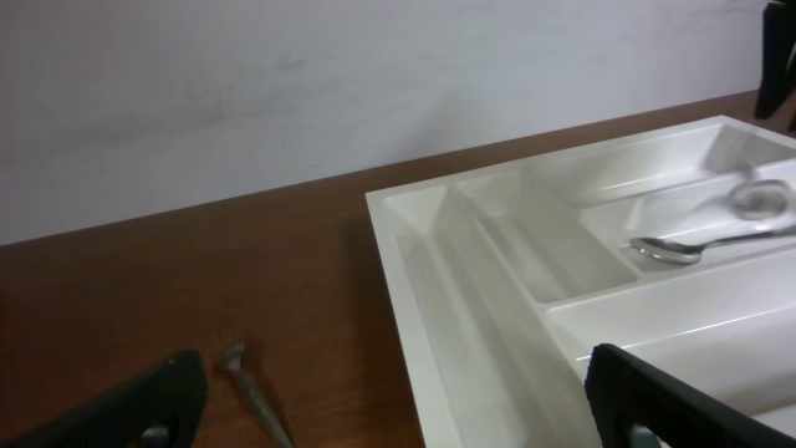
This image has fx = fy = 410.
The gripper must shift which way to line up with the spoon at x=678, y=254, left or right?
right
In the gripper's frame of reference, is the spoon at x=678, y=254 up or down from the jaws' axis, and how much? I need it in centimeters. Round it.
down 11 centimeters
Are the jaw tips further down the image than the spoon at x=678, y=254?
yes
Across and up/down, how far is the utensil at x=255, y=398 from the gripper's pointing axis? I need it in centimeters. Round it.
left 10 centimeters, then down 17 centimeters
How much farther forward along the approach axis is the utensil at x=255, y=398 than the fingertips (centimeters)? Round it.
13 centimeters
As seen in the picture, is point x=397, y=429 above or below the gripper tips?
below
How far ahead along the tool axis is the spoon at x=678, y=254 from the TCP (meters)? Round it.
0.24 meters
